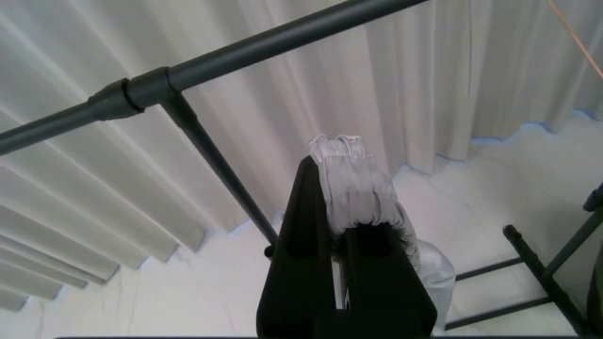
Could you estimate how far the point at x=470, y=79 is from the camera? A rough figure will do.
42 inches or so.

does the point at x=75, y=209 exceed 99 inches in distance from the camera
No

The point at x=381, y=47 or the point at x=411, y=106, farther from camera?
I'd go with the point at x=411, y=106.

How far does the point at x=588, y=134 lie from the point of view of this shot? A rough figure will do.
Around 51 inches.

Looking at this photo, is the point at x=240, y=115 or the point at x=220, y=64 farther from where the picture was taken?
The point at x=240, y=115 is deeper.

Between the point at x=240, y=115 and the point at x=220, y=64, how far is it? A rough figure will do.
roughly 34 inches

